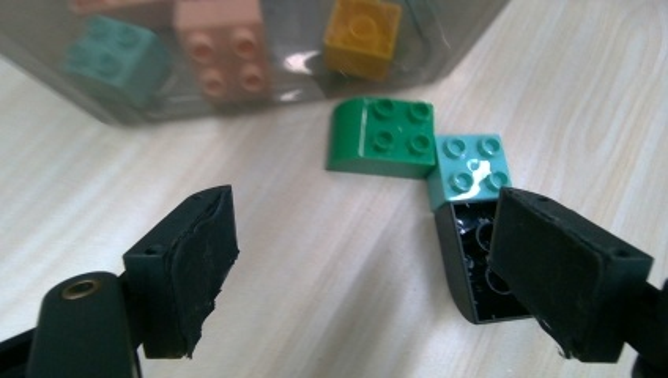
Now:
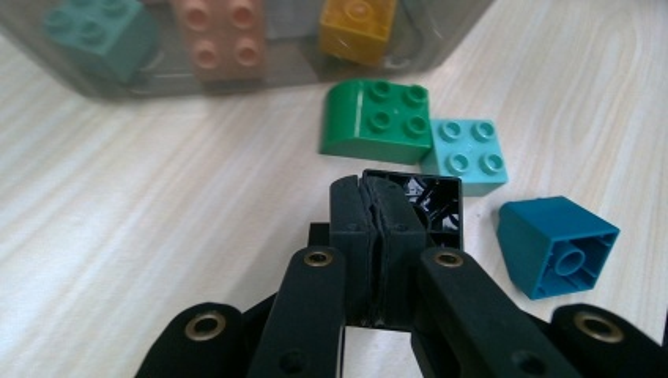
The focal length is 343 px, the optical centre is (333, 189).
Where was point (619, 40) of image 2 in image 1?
[643, 37]
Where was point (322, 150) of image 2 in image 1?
[328, 167]
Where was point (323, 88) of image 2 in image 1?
[330, 104]
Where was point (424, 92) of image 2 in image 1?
[428, 108]
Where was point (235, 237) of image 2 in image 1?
[246, 254]
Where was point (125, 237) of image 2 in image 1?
hidden
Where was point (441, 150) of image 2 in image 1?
[446, 168]
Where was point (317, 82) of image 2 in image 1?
[324, 99]
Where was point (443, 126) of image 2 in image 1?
[447, 143]
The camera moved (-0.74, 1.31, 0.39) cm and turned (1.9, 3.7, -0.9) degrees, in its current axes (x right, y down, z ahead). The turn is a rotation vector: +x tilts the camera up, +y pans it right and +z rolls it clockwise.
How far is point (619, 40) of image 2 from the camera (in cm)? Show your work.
In image 1: (643, 37)
Lens distortion: small
Without the rotation = (643, 37) rotated by (-1.9, -3.7, 0.9) degrees = (603, 62)
Disparity in y = 62 - 40 = 22 px
Pixels from centre = 62 - 189 = -127 px
Depth = (focal length · move down - pixels from centre · move ahead) / disparity = (343 · 1.31 - (-127) · 0.39) / 22 = (449.33 - (-49.53)) / 22 = 498.86 / 22 = 22.7 cm
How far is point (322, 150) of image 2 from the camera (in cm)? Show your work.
In image 1: (328, 167)
Lens distortion: small
Without the rotation = (328, 167) rotated by (-1.9, -3.7, 0.9) degrees = (306, 178)
Disparity in y = 178 - 150 = 28 px
Pixels from centre = 178 - 189 = -11 px
Depth = (focal length · move down - pixels from centre · move ahead) / disparity = (343 · 1.31 - (-11) · 0.39) / 28 = (449.33 - (-4.29)) / 28 = 453.62 / 28 = 16.2 cm
